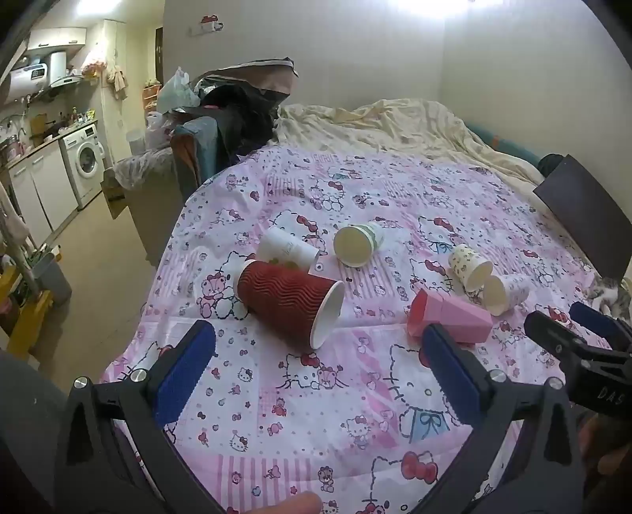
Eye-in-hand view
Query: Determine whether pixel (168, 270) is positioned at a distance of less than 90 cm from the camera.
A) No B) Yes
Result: B) Yes
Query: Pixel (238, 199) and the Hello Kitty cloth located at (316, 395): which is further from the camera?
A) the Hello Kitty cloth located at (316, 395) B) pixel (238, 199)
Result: B) pixel (238, 199)
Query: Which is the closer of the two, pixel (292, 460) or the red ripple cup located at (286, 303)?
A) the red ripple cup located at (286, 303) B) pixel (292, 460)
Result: B) pixel (292, 460)
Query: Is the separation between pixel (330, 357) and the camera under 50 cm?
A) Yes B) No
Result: A) Yes
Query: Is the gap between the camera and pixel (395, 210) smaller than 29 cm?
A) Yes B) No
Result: B) No
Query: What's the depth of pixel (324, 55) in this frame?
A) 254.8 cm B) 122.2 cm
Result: B) 122.2 cm
